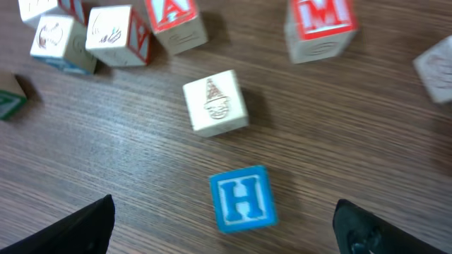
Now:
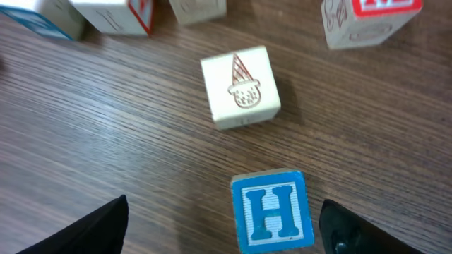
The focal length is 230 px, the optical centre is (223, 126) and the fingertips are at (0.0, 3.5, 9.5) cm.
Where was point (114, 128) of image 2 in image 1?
[124, 141]
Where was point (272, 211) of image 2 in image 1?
[242, 198]
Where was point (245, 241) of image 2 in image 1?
[222, 222]
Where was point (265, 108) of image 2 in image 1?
[234, 118]
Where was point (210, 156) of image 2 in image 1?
[200, 159]
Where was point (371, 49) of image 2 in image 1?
[329, 60]
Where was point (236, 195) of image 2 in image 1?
[213, 187]
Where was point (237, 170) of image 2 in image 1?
[222, 169]
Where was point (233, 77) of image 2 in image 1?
[207, 97]
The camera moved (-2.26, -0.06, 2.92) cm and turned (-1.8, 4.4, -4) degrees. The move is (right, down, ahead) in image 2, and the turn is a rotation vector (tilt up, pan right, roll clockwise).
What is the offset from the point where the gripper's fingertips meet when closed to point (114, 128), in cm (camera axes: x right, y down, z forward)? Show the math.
Same point in image 1: (124, 141)
Lens distortion: small
With the camera's turn undone = (124, 141) rotated by (1.8, -4.4, 4) degrees = (102, 126)
Parallax in x = 102 - 114 = -12 px
Pixels from centre = 102 - 223 = -121 px
Depth = (focal length · move right - pixels from centre · move ahead) / parallax = (230 · (-2.26) - (-121) · 2.92) / (-12) = (-519.8 - (-353.32)) / (-12) = -166.48 / (-12) = 13.9 cm
Right of the camera = (x - centre x) · depth / focal length = (114 - 223) · 13.9 / 230 = -6.6 cm
Down from the camera = (y - centre y) · depth / focal length = (128 - 126) · 13.9 / 230 = 0.1 cm
From the fingertips = (right, down, depth) - fingertips = (-6.6, 0.1, 13.9) - (0.0, 3.5, 9.5) = (-6.6, -3.4, 4.4) cm
Between the fingers? no
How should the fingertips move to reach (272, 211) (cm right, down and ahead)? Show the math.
Same point in image 1: (242, 198)
Lens distortion: small
With the camera's turn undone = (242, 198) rotated by (1.8, -4.4, 4) degrees = (219, 190)
Parallax in x = 219 - 272 = -53 px
Pixels from centre = 219 - 223 = -4 px
Depth = (focal length · move right - pixels from centre · move ahead) / parallax = (230 · (-2.26) - (-4) · 2.92) / (-53) = (-519.8 - (-11.68)) / (-53) = -508.12 / (-53) = 9.6 cm
Right of the camera = (x - centre x) · depth / focal length = (272 - 223) · 9.6 / 230 = 2.0 cm
Down from the camera = (y - centre y) · depth / focal length = (211 - 126) · 9.6 / 230 = 3.5 cm
From the fingertips = (right, down, depth) - fingertips = (2.0, 3.5, 9.6) - (0.0, 3.5, 9.5) = (2.0, 0.0, 0.1) cm
Between the fingers? maybe
